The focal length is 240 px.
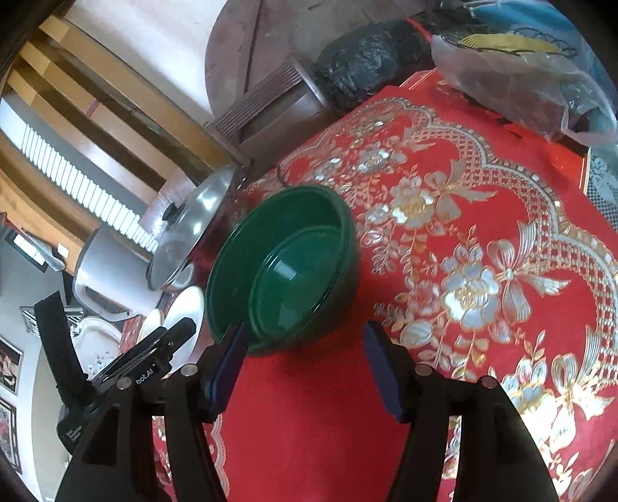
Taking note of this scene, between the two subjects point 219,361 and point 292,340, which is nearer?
point 219,361

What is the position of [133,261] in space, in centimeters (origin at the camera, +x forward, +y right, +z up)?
(43.8, -39.3, 0.2)

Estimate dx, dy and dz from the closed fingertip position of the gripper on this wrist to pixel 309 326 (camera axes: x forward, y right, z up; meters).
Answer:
(0.027, 0.001, -0.007)

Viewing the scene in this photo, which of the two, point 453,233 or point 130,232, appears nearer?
point 453,233

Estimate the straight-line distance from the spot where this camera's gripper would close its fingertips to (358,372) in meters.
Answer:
0.078

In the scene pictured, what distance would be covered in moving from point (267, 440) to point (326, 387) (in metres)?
0.086

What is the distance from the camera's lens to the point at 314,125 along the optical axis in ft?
2.364

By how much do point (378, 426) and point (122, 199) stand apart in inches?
47.71

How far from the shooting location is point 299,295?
254 mm

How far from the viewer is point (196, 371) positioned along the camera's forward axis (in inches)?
2.91

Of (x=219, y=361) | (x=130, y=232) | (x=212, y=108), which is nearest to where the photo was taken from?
(x=219, y=361)

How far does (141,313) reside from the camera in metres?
0.478

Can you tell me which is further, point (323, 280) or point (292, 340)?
point (323, 280)

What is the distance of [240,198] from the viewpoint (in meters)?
0.354

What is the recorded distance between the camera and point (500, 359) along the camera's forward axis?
11.0cm

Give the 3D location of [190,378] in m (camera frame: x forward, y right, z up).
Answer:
(0.070, -0.041, -0.041)

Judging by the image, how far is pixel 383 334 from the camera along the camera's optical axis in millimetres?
98

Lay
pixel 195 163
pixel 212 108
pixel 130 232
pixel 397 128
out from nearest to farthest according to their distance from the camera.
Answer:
pixel 397 128, pixel 212 108, pixel 195 163, pixel 130 232

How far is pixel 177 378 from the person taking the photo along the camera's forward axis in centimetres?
6.9

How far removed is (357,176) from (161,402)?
304 mm

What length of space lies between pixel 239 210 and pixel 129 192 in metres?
0.867

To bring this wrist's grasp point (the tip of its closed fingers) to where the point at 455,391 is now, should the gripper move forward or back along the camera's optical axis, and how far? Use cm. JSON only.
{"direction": "back", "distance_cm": 6.4}

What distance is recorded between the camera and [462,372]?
0.124m

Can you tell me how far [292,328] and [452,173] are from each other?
216 millimetres

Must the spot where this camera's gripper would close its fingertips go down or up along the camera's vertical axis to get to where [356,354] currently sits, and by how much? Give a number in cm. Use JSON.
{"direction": "down", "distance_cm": 3.9}

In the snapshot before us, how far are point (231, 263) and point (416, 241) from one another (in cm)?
20.3

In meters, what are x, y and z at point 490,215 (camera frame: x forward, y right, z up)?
(0.160, 0.160, 0.041)
